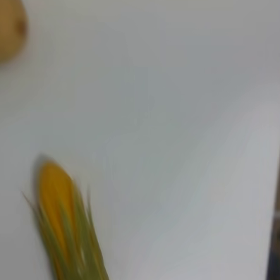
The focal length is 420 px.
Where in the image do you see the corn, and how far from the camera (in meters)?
(71, 244), 0.386 meters

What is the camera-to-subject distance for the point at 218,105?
0.474 m

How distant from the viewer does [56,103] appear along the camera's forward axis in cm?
43.6

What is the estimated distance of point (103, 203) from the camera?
0.437 m

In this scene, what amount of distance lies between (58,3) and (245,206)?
0.963 ft

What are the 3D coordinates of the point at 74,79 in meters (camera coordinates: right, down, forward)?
(-0.069, -0.063, 0.442)

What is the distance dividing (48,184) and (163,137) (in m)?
0.134

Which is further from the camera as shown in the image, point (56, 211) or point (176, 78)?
point (176, 78)

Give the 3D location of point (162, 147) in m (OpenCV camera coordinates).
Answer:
(0.024, 0.008, 0.456)

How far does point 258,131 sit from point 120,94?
15.9 cm

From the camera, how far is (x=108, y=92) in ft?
1.473

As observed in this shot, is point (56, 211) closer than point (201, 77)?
Yes

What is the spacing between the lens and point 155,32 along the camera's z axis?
0.466m

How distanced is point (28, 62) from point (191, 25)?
18.1cm

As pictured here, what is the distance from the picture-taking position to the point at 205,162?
464 mm

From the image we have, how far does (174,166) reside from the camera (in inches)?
17.97

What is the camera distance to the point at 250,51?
48.7 cm
